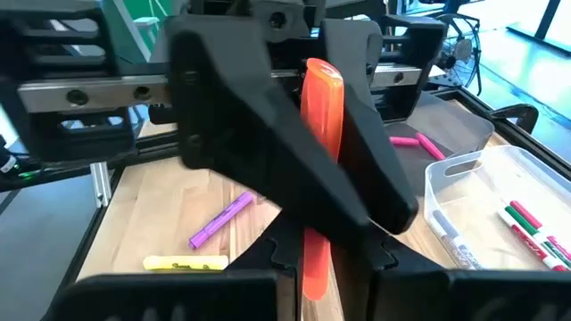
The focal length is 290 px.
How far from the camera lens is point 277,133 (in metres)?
0.08

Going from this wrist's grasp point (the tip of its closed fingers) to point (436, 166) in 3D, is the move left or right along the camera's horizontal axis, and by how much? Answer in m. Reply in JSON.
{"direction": "right", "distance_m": 0.182}

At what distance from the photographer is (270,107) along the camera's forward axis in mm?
82

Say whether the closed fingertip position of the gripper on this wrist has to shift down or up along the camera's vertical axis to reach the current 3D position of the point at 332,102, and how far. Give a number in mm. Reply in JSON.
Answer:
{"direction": "up", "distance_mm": 36}

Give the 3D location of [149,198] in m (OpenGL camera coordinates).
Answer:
(-0.256, -0.067, -0.525)

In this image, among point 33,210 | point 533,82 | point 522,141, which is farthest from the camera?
point 533,82

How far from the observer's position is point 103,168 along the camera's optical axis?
54.1 centimetres

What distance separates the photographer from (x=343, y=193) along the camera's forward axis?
0.226 feet

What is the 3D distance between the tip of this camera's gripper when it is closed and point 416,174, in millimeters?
415

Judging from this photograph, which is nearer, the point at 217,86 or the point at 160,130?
the point at 217,86

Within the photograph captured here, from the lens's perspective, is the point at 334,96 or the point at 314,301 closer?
the point at 334,96

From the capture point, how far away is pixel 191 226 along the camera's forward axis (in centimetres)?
46.2

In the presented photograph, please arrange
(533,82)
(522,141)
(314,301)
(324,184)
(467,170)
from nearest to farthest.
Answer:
(324,184), (314,301), (467,170), (522,141), (533,82)

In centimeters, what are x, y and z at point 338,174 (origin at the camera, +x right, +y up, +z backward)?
(1.2, -0.3, -7.1)

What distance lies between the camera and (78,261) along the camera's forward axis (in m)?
0.44

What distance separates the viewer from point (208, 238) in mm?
431

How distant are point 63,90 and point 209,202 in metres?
0.42

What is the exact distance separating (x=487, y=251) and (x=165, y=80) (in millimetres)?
411

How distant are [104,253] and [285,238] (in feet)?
1.59

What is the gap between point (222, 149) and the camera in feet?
0.35

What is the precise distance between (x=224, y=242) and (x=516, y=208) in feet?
1.34

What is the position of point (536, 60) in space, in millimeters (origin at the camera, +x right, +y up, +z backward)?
(2131, 875, -2483)

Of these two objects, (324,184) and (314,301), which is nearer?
(324,184)

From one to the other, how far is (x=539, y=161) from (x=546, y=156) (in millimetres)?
68

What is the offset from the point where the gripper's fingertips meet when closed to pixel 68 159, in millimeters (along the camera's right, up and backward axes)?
(-96, 19, -1)

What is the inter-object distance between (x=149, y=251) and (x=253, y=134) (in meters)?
0.43

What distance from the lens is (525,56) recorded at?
2.56 meters
